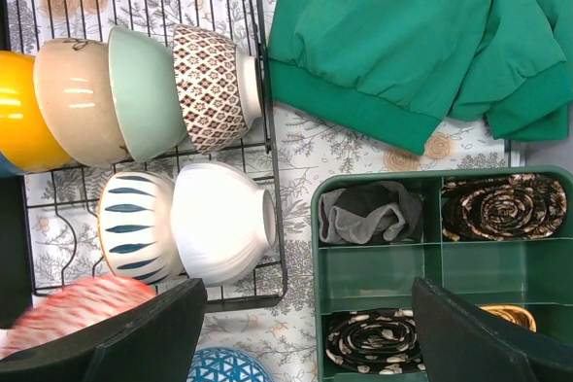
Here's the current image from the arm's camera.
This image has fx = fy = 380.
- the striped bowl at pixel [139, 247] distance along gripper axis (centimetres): 11.5
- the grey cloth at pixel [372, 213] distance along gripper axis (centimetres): 17.0
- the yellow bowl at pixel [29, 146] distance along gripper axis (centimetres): 19.7
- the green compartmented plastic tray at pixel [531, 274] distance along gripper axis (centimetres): 14.7
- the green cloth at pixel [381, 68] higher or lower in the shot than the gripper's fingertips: higher
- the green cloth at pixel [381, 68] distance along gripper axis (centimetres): 27.5
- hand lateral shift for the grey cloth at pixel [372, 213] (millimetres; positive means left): -59
